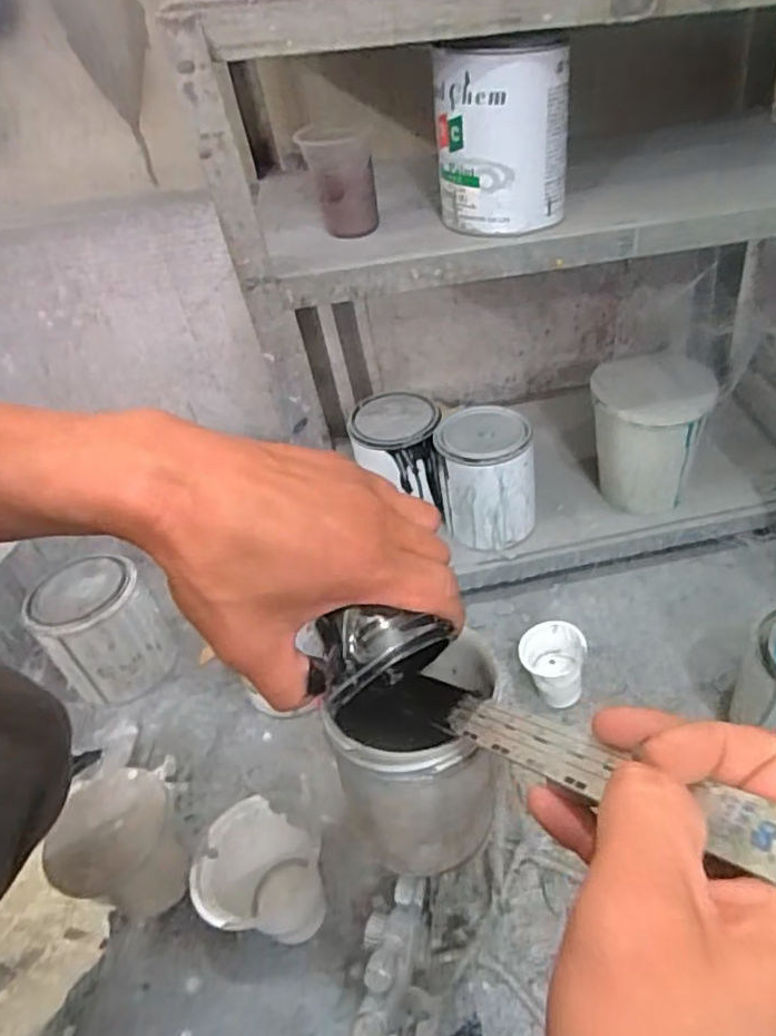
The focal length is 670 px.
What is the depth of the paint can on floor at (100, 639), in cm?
73.4
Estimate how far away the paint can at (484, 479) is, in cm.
77.2
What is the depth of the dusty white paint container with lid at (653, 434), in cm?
79.3
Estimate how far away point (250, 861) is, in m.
0.494
